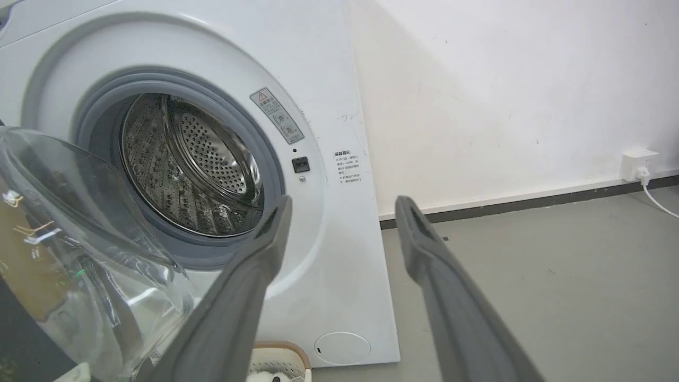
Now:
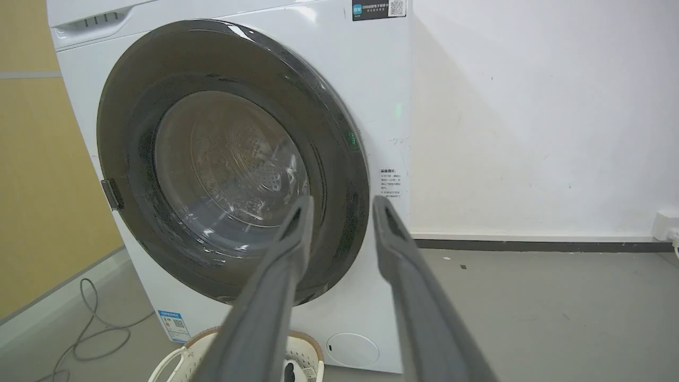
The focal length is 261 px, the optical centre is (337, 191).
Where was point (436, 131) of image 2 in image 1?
[398, 105]
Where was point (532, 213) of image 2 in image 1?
[504, 174]
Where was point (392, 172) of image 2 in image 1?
[348, 153]
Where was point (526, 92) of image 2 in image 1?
[482, 51]
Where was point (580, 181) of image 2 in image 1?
[547, 134]
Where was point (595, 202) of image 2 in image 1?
[563, 153]
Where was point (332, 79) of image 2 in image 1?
[259, 57]
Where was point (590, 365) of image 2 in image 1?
[581, 316]
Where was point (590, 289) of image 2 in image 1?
[570, 240]
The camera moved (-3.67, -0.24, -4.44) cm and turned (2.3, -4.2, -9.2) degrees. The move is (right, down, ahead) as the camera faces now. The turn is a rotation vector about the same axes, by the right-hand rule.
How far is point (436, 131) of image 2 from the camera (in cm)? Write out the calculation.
Same point in image 1: (398, 105)
Lens distortion: small
With the camera's turn undone = (398, 105) rotated by (-2.3, 4.2, 9.2) degrees = (430, 127)
Parallax in x = 430 - 436 = -6 px, too small to triangulate
Estimated depth ≈ 81.0 cm
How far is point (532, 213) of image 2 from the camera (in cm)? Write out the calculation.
Same point in image 1: (504, 174)
Lens distortion: small
With the camera's turn undone = (504, 174) rotated by (-2.3, 4.2, 9.2) degrees = (532, 214)
Parallax in y = 214 - 213 = 1 px, too small to triangulate
Estimated depth ≈ 85.4 cm
